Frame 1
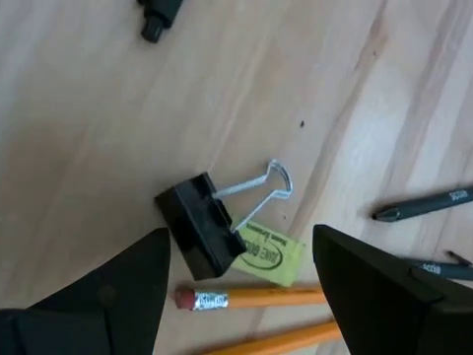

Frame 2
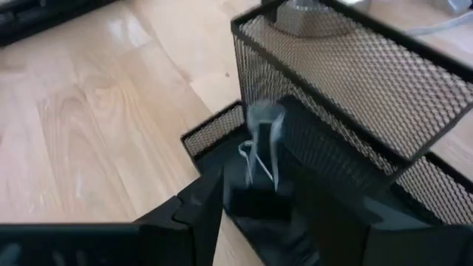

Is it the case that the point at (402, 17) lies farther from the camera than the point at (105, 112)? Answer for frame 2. Yes.
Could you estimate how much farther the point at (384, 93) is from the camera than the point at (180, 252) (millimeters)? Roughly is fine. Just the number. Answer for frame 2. 161
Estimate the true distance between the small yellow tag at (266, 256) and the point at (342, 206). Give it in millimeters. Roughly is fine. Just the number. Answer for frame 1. 51
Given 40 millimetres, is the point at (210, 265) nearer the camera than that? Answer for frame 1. No.
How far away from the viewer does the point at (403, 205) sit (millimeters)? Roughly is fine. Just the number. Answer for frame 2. 157
